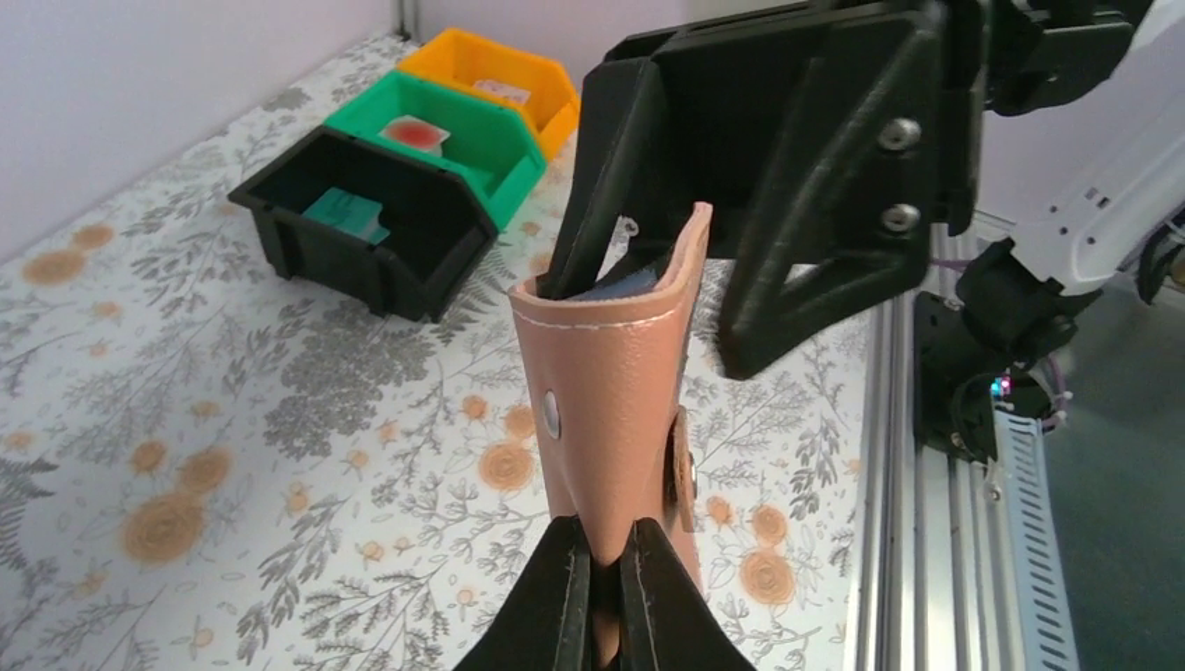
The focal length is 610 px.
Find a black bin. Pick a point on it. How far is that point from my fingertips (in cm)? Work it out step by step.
Where the fingertips would meet: pixel (606, 552), depth ≈ 9.5 cm
Black bin: pixel (405, 273), depth ≈ 46.4 cm
Forward = object depth - fingertip depth = 46.4 - 9.5 = 36.9 cm
Right of the fingertips ≈ -14.7 cm
Down from the fingertips ≈ -8.1 cm
Straight-line distance = √(forward² + right² + down²) = √(36.9² + (-14.7)² + (-8.1)²) = 40.5 cm
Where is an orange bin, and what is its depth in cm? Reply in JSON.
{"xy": [463, 62], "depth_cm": 70.7}
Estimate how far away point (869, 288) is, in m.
0.142
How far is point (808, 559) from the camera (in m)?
0.444
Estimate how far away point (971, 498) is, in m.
0.499
